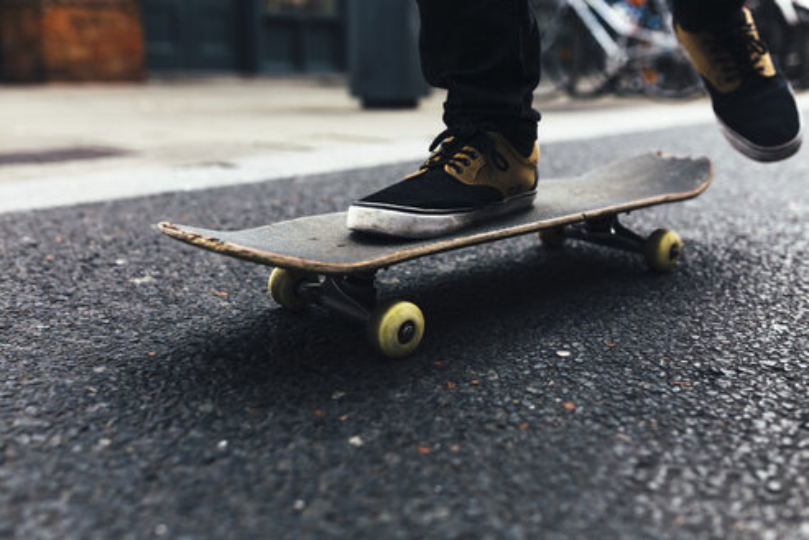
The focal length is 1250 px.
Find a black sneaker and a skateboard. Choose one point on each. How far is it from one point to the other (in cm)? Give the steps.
Black sneaker: pixel (453, 188), depth ≈ 159.1 cm
Skateboard: pixel (360, 257), depth ≈ 146.3 cm
Gap in the image plane ≈ 14.4 cm
Depth gap = 159.1 − 146.3 = 12.8 cm
Total distance = √(gap in the image plane² + depth gap²) = √(14.4² + 12.8²) = 19.3 cm
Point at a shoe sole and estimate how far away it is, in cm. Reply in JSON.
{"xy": [428, 218], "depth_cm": 154.6}
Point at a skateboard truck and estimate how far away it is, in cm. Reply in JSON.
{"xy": [354, 305], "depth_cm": 151.0}
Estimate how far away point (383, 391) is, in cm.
137.9
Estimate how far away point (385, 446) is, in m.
1.266
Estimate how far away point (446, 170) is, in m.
1.613
